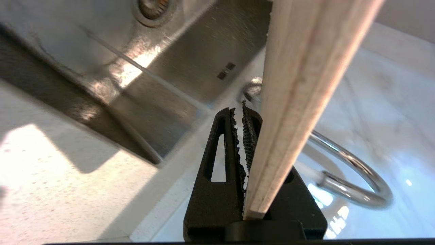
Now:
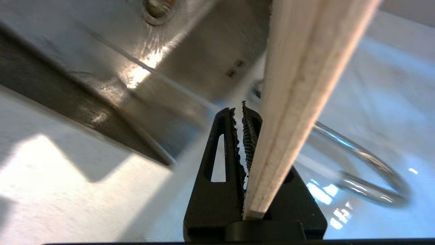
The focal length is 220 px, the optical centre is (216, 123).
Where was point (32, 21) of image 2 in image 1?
[24, 16]
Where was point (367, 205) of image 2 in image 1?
[352, 207]
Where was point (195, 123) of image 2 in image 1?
[185, 123]
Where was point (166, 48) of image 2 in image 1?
[159, 49]
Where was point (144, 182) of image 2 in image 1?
[130, 178]
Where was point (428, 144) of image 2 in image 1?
[411, 149]
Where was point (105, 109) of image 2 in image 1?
[96, 106]
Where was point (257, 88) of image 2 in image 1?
[247, 91]
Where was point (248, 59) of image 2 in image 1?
[240, 62]
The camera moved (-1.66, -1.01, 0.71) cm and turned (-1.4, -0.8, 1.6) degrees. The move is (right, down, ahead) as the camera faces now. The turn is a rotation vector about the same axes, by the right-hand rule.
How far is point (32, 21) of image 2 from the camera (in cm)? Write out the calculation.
Match in image 1: (24, 16)
Lens distortion: small
Without the rotation = (24, 16) rotated by (1.4, 0.8, -1.6) degrees = (24, 16)
Disparity in x = 24 - 32 = -8 px, too small to triangulate
Depth by eye ≈ 31.1 cm
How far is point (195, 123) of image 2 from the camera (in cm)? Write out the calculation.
Match in image 1: (185, 123)
Lens distortion: small
Without the rotation = (185, 123) rotated by (1.4, 0.8, -1.6) degrees = (188, 118)
Disparity in x = 188 - 195 = -7 px, too small to triangulate
Depth by eye ≈ 46.2 cm
